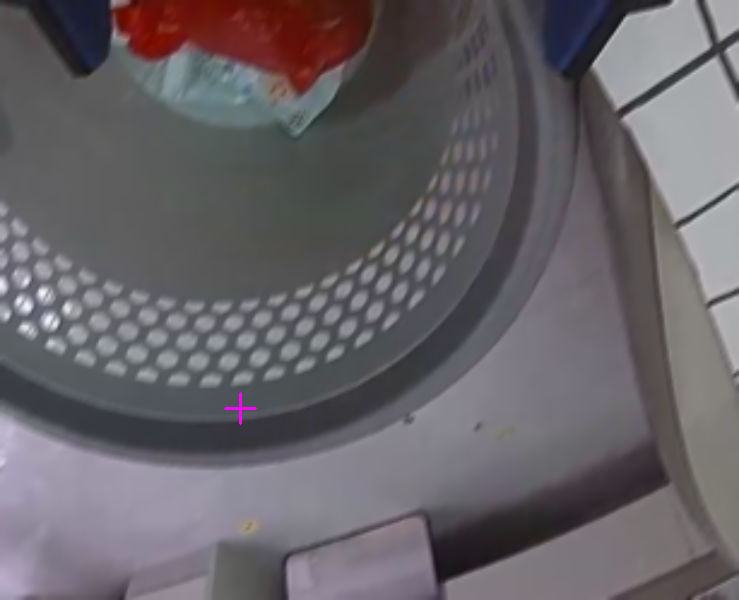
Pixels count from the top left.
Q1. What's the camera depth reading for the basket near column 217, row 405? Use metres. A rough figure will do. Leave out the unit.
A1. 0.28

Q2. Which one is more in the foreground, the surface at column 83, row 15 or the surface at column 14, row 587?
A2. surface at column 83, row 15

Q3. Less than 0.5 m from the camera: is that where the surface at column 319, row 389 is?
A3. Yes

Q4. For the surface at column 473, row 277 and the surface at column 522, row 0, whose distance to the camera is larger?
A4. surface at column 473, row 277

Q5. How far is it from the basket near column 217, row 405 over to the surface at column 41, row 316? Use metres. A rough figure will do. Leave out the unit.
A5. 0.09

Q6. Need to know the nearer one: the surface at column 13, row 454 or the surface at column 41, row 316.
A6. surface at column 41, row 316

